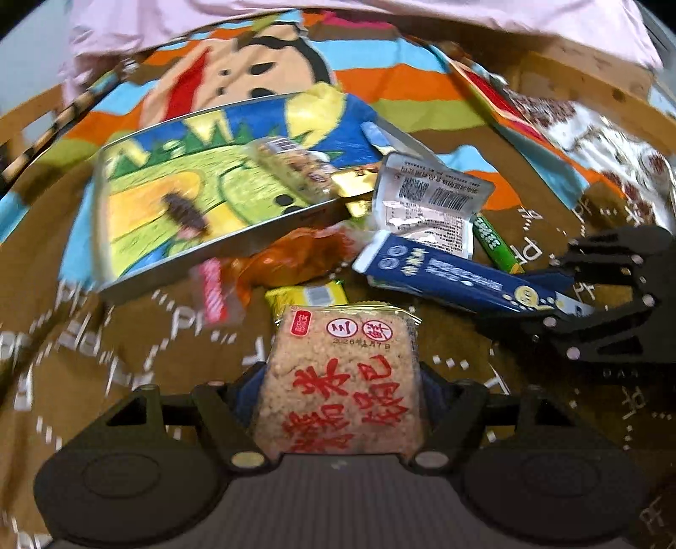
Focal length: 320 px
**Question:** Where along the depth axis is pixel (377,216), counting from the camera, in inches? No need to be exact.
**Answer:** approximately 9 in

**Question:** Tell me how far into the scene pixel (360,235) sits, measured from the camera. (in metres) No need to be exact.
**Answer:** approximately 0.22 m

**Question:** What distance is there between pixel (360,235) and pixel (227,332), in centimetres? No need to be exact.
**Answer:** approximately 11 cm

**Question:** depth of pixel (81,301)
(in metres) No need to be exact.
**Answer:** approximately 0.18 m

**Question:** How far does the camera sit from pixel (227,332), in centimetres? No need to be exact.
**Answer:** approximately 18 cm

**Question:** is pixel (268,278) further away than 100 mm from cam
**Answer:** yes

